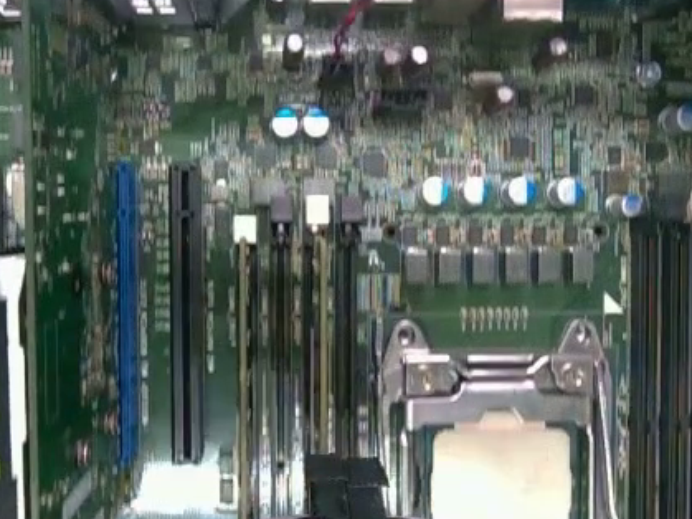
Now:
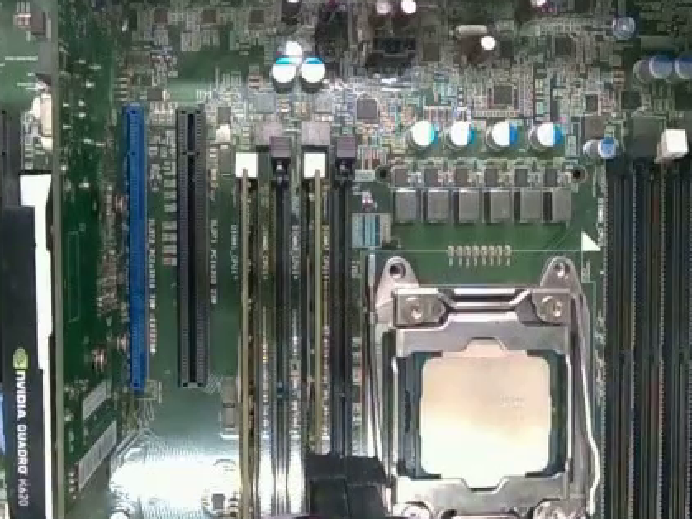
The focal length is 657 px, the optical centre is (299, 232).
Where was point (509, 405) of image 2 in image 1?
[527, 481]
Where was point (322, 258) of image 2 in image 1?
[327, 323]
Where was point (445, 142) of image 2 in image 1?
[457, 199]
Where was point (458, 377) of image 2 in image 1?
[472, 451]
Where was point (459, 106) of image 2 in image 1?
[473, 159]
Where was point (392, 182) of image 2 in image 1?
[400, 241]
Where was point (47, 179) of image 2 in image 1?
[21, 265]
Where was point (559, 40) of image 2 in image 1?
[579, 88]
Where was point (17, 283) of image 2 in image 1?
out of view
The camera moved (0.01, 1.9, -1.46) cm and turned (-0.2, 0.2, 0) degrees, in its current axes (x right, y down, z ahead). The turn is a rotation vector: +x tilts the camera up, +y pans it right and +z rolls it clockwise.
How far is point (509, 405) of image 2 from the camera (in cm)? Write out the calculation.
Same point in image 1: (527, 481)
Lens distortion: small
Without the rotation = (527, 481) rotated by (0.2, -0.2, 0) degrees = (524, 478)
Shift in y = 478 - 405 = 73 px
Pixels from centre = 478 - 232 = 246 px
Depth = (focal length * move down - pixels from centre * move ahead) / shift = (657 * 1.9 - 246 * (-1.46)) / 73 = (1248.3 - (-359.16)) / 73 = 1607.46 / 73 = 22.0 cm
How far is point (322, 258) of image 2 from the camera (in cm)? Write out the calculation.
Same point in image 1: (327, 323)
Lens distortion: small
Without the rotation = (327, 323) rotated by (0.2, -0.2, 0) degrees = (325, 321)
Shift in y = 321 - 258 = 63 px
Pixels from centre = 321 - 232 = 89 px
Depth = (focal length * move down - pixels from centre * move ahead) / shift = (657 * 1.9 - 89 * (-1.46)) / 63 = (1248.3 - (-129.94)) / 63 = 1378.24 / 63 = 21.9 cm
